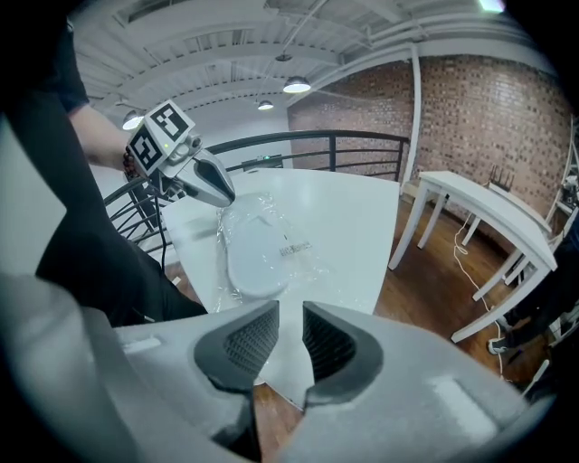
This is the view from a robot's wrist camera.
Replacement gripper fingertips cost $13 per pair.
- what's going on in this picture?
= A wrist-camera view of a white table with a pale rounded item and clear plastic packaging on it, while a person at left holds another gripper with black and white markers over it.
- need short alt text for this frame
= Handheld gripper over a white table
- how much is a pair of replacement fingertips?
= $13
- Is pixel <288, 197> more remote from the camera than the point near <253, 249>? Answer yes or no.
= yes
